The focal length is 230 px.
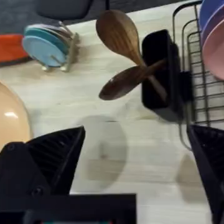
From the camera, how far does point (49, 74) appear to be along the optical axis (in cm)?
69.1

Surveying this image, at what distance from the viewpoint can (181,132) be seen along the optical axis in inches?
18.42

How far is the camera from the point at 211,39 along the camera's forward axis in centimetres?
37.5

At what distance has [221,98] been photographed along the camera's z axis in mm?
453

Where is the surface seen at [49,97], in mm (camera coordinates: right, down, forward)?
(-175, -42, 662)

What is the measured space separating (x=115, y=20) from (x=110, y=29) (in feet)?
0.055

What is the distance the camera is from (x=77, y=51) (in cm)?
67.4

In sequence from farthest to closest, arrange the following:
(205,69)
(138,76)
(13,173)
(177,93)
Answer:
(205,69) > (177,93) > (138,76) > (13,173)

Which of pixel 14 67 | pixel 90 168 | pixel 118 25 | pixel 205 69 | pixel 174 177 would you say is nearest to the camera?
pixel 118 25

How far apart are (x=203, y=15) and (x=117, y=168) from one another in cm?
35.6

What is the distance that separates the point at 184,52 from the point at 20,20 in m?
2.183

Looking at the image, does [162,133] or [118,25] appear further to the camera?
[162,133]

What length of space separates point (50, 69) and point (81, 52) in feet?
0.369

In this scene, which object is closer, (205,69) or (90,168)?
(205,69)

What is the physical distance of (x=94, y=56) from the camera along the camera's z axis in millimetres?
638

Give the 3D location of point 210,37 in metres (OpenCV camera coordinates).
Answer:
(0.167, -0.127, 0.370)

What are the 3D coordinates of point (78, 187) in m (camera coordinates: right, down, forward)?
(-0.077, 0.174, 0.535)

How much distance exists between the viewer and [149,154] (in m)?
0.484

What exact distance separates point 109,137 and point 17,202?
421 mm

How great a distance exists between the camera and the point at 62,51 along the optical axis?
61.4 centimetres

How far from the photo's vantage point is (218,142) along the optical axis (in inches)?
6.16

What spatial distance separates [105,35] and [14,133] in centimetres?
21.6

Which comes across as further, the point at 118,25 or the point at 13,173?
the point at 118,25
